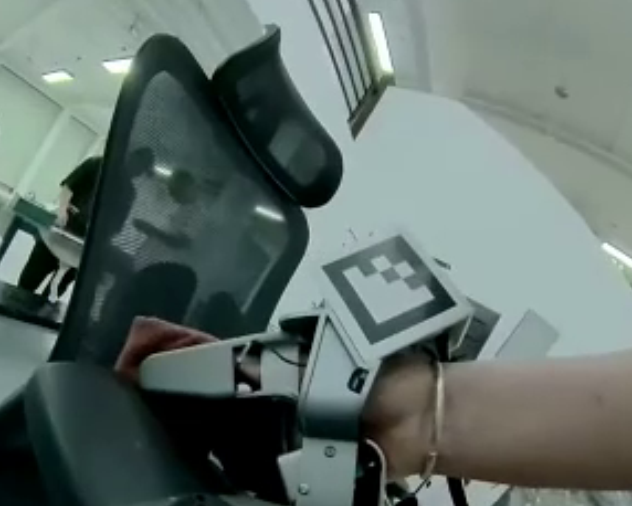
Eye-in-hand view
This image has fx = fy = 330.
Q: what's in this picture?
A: a tilted indoor view of a black mesh office chair with a headrest, an arm wearing a bracelet next to a device with a square black-and-white marker, and a person in dark clothes in the background.
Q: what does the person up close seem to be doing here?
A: they seem to be using a hand-held device with a marker on it around an office chair.
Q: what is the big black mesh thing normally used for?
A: sitting on, like at a desk
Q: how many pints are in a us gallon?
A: there are 8 pints in a us gallon.
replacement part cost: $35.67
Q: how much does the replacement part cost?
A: the replacement part costs $35.67.
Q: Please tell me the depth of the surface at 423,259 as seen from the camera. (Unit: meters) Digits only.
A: 0.187
